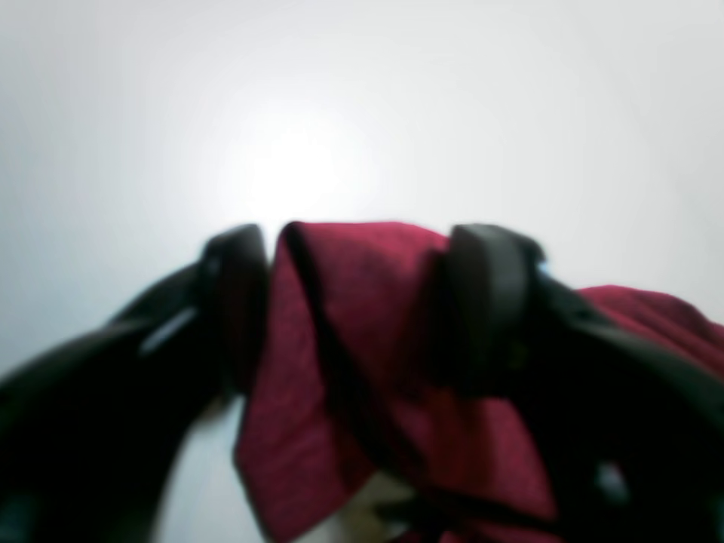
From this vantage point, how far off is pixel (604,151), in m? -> 0.213
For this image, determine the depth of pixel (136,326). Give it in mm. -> 69
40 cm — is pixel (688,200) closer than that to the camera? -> Yes
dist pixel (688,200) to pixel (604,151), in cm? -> 7.4
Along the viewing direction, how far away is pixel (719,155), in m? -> 0.272
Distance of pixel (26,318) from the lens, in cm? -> 9.3
